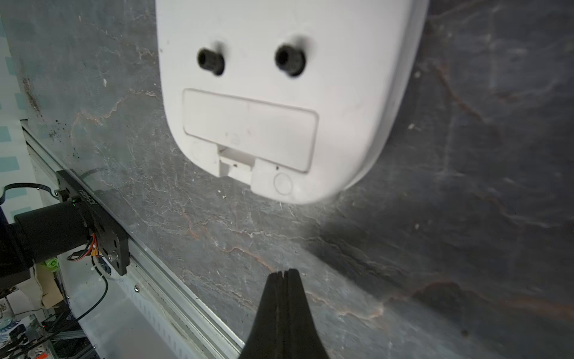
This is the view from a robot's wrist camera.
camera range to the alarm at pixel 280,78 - 6.0 centimetres
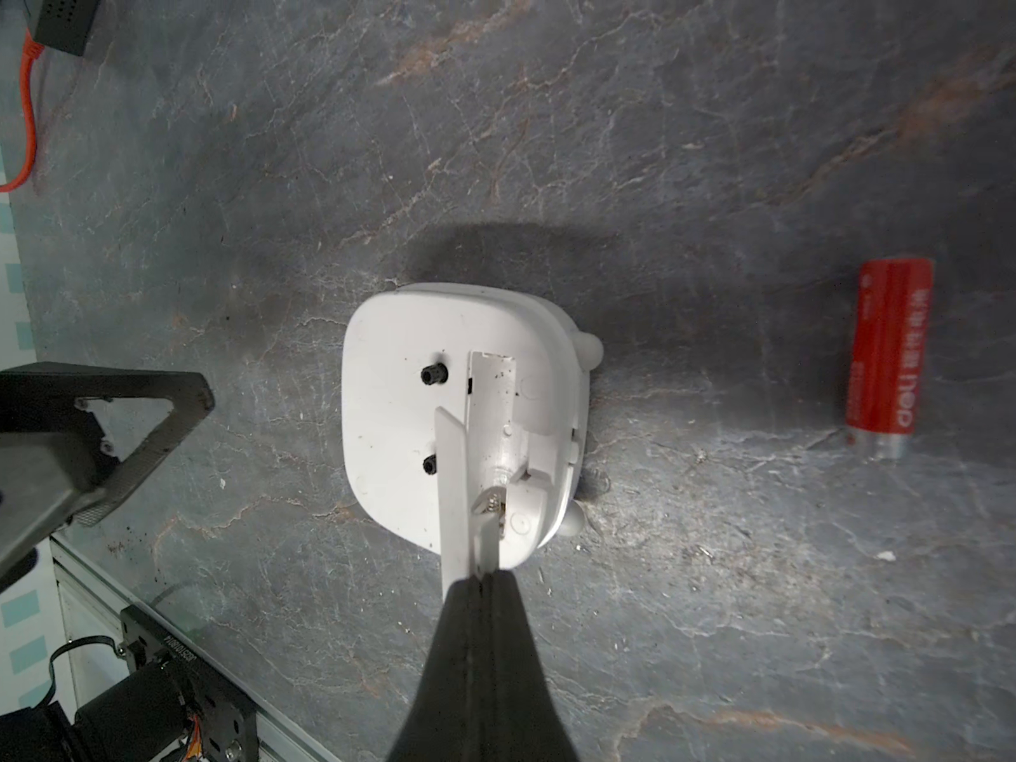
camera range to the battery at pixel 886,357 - 10.8 centimetres
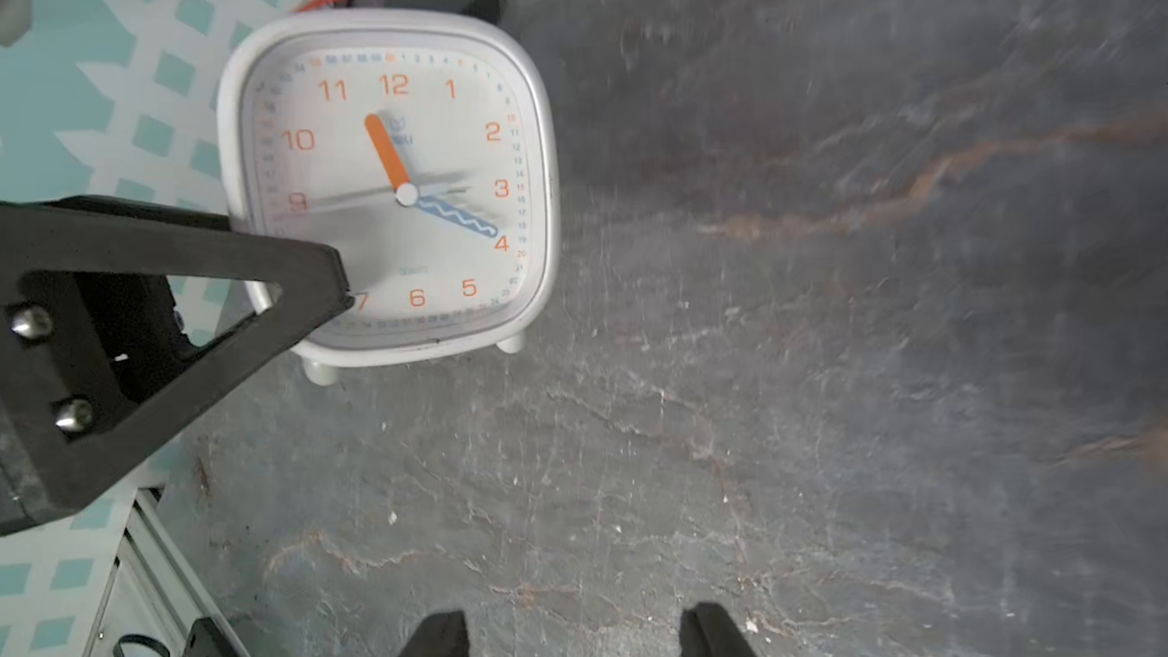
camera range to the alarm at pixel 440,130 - 18.5 centimetres
